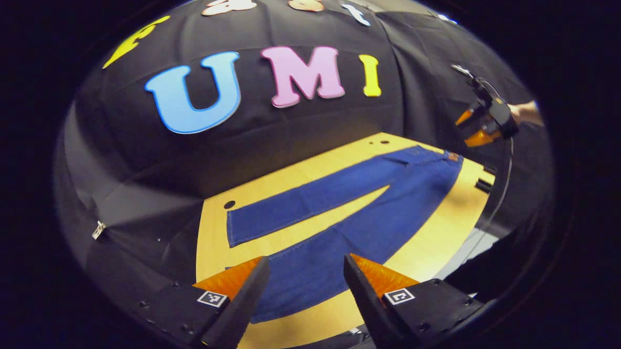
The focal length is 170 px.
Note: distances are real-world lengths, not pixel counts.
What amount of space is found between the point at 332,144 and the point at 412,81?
789 mm

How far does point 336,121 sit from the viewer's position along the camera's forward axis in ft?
2.323

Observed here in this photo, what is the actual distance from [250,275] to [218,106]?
52.2 cm

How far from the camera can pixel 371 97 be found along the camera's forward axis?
0.745 meters

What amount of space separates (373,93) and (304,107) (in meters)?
0.418

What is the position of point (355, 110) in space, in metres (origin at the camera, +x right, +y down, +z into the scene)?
(0.214, -0.347, 0.730)

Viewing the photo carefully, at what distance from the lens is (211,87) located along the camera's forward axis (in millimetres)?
378

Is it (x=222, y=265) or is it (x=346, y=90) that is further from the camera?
(x=346, y=90)

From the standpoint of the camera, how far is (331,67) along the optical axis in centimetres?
54.4

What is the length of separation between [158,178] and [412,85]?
1.433 metres

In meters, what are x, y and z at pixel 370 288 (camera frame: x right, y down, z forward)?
(0.034, 0.071, 0.068)

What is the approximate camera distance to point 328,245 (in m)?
0.326

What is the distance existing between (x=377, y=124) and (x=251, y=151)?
69.3 cm

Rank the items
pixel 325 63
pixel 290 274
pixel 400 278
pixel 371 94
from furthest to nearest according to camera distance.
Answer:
1. pixel 371 94
2. pixel 325 63
3. pixel 290 274
4. pixel 400 278

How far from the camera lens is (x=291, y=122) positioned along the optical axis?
60.9 cm

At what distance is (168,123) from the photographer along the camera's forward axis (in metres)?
0.350

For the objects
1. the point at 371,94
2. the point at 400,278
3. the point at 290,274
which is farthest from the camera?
the point at 371,94

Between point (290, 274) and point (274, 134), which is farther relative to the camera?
point (274, 134)

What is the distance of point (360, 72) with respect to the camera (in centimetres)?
62.8

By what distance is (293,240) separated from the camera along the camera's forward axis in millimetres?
354

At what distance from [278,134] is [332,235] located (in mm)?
451

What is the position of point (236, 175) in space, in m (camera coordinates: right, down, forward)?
(-0.283, 0.000, 0.600)
